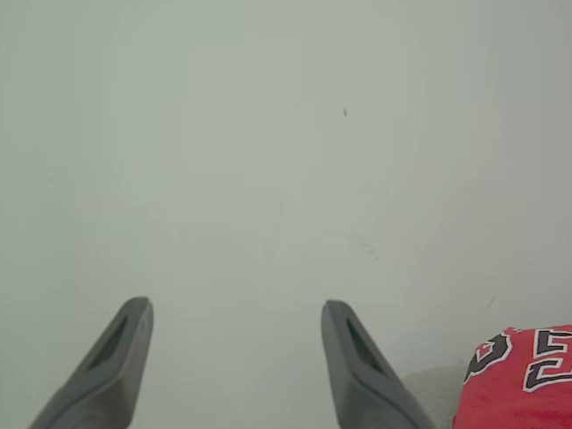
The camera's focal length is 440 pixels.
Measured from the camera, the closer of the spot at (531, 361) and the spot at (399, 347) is the spot at (531, 361).
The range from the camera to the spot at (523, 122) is 52.4 cm.
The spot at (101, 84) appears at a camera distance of 55.5 cm.
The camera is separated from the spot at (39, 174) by 58.8 cm.
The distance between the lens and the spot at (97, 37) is 54.4 cm.
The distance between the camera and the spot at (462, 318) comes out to 58.3 cm.
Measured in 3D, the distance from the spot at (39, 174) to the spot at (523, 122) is 61.3 cm.
